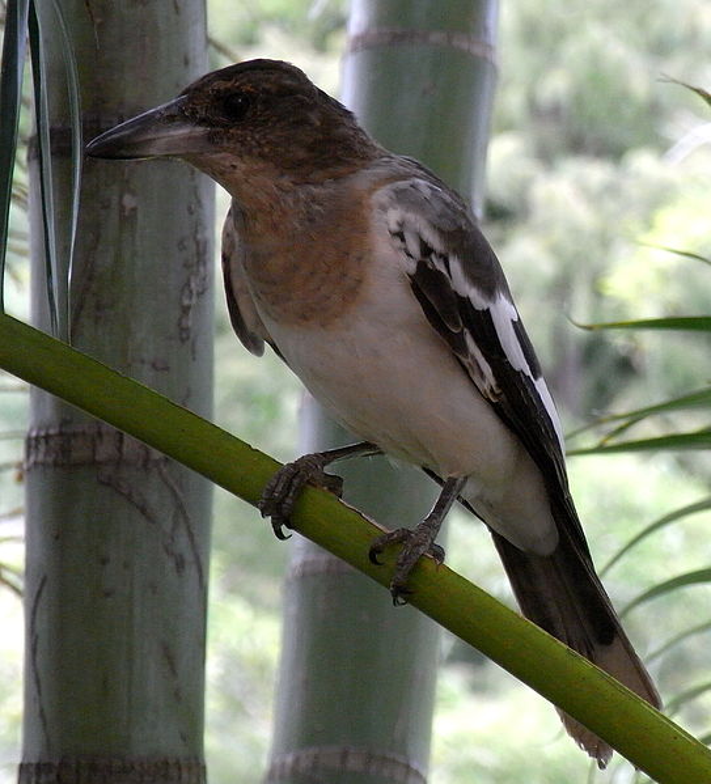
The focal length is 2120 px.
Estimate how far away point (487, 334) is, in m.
0.732
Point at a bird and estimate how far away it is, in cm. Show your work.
Pixel: (390, 337)
Endpoints: (207, 75), (652, 703)
Apparent size = sqrt((652 - 207)**2 + (703 - 75)**2) = 770 px
Physical size ~ 26.5 cm
Distance = focal length * physical size / apparent size = 2120 * 26.5 / 770 = 73.0 cm
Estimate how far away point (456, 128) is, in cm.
75.7
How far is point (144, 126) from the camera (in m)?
0.658
